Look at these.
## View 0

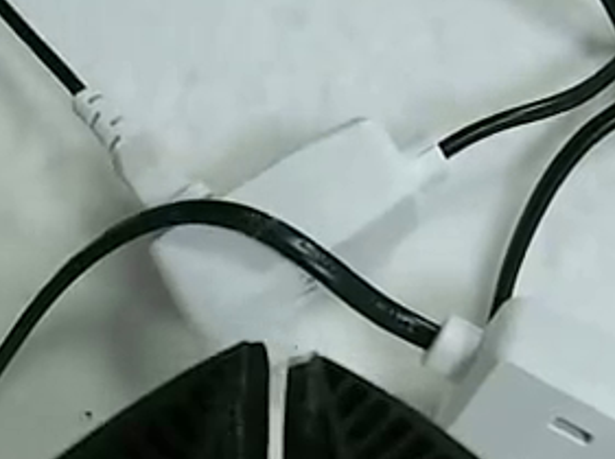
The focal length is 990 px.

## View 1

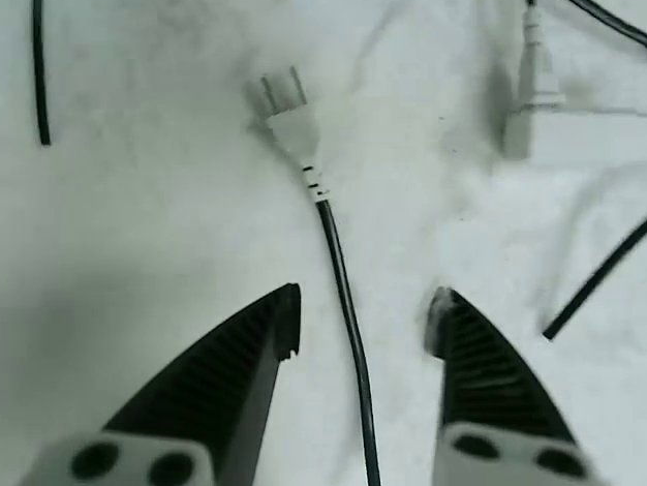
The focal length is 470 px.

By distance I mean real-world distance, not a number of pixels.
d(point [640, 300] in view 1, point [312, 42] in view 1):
18.5 cm
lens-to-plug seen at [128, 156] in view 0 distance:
20.6 cm
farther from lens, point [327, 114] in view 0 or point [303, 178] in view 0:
point [327, 114] in view 0
